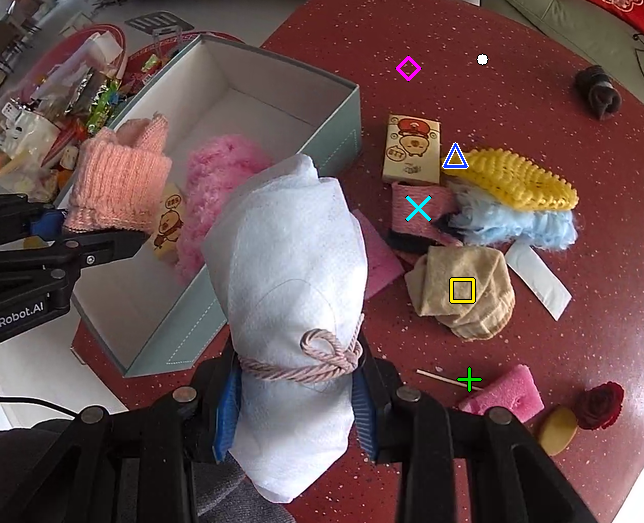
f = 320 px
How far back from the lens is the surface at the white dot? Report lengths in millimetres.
about 317mm

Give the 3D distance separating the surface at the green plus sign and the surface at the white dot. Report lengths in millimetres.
about 385mm

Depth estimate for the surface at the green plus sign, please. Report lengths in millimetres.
about 246mm

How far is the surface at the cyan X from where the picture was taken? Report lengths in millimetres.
about 237mm

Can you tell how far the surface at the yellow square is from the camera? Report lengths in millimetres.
about 210mm

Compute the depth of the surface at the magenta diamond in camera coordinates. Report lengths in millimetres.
about 327mm

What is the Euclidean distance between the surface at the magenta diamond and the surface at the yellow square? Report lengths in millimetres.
about 283mm

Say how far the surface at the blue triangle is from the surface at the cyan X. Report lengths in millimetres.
about 56mm

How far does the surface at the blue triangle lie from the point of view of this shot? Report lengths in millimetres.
about 231mm

